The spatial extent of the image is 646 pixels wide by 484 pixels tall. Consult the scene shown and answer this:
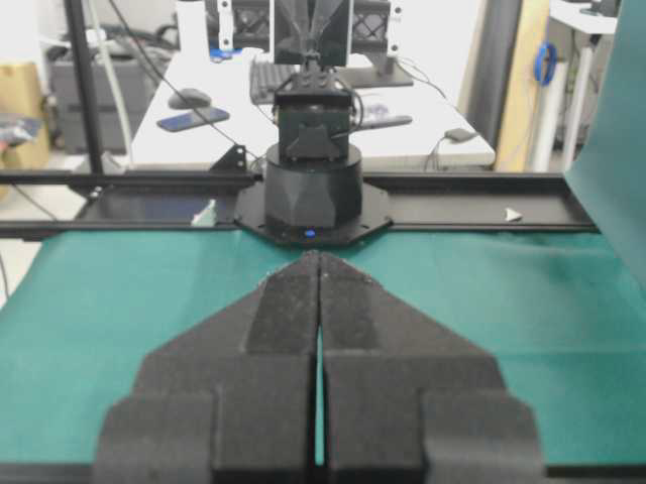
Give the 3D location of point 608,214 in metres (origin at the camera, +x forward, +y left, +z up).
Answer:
(0.728, -0.321, 0.041)

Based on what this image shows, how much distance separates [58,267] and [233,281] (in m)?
0.203

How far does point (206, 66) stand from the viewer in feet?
5.268

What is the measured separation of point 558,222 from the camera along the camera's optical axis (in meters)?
0.859

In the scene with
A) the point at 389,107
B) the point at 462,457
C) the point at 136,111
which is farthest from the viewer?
the point at 136,111

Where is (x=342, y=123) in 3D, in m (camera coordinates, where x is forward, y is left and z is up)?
(0.725, -0.026, 0.142)

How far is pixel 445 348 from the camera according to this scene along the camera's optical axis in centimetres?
9.8

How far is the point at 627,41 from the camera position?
2.136ft

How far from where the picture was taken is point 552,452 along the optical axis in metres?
0.507

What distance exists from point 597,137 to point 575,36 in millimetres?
1823

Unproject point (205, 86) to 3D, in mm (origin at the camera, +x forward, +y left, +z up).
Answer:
(1438, 249, 363)

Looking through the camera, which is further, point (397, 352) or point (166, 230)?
point (166, 230)

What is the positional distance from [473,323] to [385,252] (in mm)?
164

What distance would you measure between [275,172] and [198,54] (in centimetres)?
107.1

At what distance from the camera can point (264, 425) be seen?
0.261 ft

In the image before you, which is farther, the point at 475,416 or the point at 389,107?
the point at 389,107

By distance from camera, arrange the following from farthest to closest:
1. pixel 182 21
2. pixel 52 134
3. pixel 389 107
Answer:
pixel 52 134 > pixel 182 21 > pixel 389 107

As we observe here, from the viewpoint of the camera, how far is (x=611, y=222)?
2.361 ft

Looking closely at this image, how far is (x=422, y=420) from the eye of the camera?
0.080 m

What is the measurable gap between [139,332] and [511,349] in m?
0.356

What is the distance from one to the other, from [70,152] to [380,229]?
2944mm

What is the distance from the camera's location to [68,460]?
0.491 meters

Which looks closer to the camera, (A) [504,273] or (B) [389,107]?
(A) [504,273]
